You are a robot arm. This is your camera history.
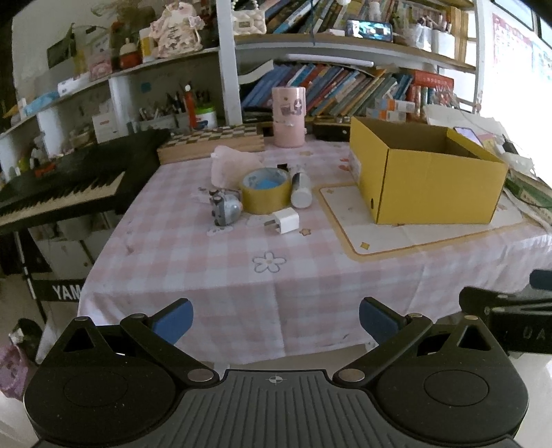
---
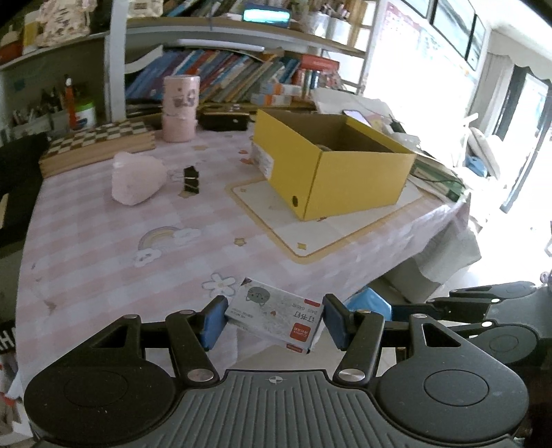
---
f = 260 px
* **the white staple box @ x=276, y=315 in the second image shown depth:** 13.9cm
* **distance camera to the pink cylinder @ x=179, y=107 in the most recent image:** 50.3cm
